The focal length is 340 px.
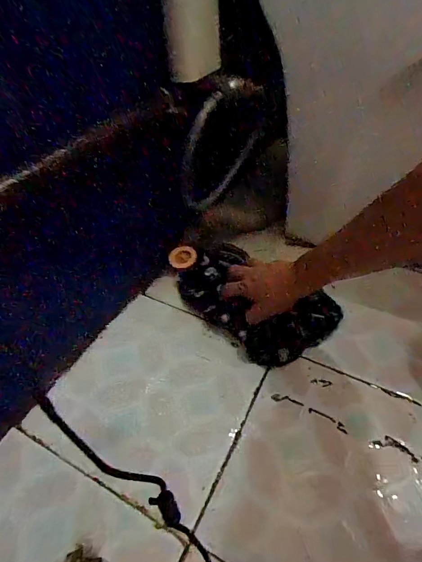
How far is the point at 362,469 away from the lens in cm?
37.6

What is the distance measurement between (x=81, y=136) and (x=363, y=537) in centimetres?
55.5

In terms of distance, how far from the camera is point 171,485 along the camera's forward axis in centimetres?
36.1

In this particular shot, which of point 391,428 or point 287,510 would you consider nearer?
point 287,510

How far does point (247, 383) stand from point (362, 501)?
170 millimetres

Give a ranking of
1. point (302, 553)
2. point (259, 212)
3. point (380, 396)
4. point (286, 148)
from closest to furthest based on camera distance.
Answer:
point (302, 553) → point (380, 396) → point (286, 148) → point (259, 212)

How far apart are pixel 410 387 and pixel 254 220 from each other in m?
0.348

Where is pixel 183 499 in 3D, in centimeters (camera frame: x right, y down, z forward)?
(-2.8, 22.4, 35.2)

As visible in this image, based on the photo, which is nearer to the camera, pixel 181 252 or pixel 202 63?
pixel 202 63

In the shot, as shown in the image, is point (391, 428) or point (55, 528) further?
point (391, 428)

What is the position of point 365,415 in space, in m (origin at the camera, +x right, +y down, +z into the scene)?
(0.186, 0.161, 0.411)

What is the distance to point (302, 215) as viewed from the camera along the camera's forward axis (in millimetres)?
613

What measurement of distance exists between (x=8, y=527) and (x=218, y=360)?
0.284 m

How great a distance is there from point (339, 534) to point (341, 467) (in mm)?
62

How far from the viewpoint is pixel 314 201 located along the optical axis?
0.601m

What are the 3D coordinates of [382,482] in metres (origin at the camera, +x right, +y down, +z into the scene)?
(0.183, 0.216, 0.367)

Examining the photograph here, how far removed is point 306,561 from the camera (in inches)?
12.71

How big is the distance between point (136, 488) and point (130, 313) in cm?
24.4

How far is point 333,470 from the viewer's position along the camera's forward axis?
0.376m

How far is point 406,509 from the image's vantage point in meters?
0.350

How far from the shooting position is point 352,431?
0.399 meters

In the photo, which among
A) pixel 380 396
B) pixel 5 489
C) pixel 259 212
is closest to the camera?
pixel 5 489

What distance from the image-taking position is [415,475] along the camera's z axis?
1.202 ft
